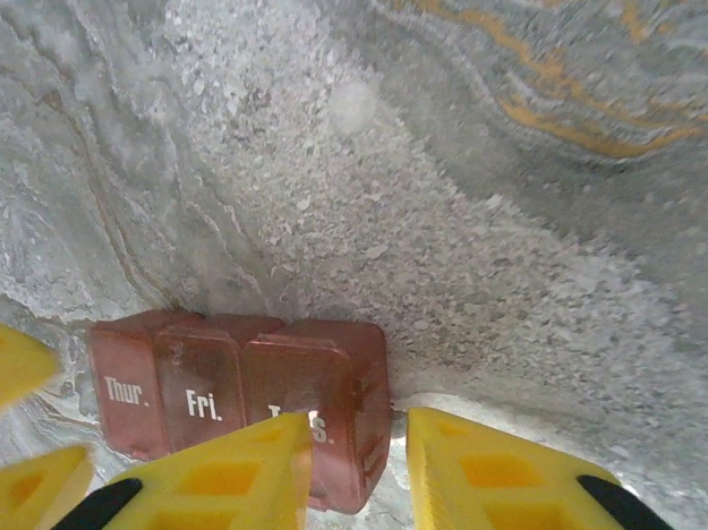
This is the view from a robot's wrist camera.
distance from camera to the point at 184,110 (centimeters): 12.6
nearest to cam (the point at 554,129|the point at 172,140): point at 554,129
the point at 503,213/the point at 287,242 closer to camera: point at 503,213
